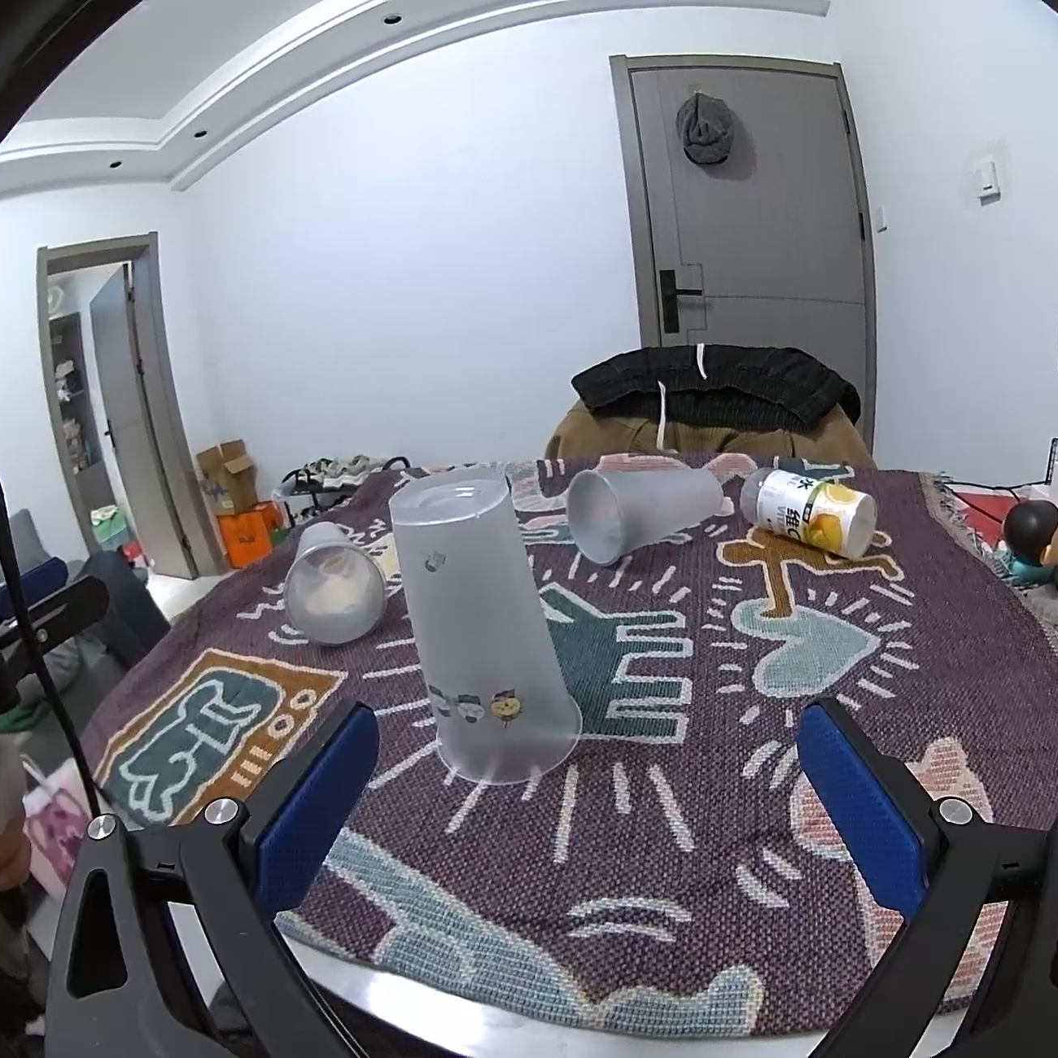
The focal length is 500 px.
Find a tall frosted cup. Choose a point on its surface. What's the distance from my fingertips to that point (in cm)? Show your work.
Where the fingertips would meet: pixel (591, 698), depth: about 12.9 cm
Tall frosted cup: pixel (481, 636), depth: about 22.0 cm
Ahead = object depth - fingertip depth = 22.0 - 12.9 = 9.1 cm
Right of the fingertips: about -4.8 cm
Down from the fingertips: about -0.3 cm
Straight-line distance = sqrt(ahead^2 + right^2 + down^2) = sqrt(9.1^2 + (-4.8)^2 + (-0.3)^2) = 10.3 cm
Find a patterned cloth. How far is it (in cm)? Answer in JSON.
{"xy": [740, 732], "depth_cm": 26.1}
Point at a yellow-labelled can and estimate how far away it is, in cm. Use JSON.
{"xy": [815, 513], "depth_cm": 41.7}
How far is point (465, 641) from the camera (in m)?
0.219
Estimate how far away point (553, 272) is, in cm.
162.2
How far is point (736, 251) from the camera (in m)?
1.468
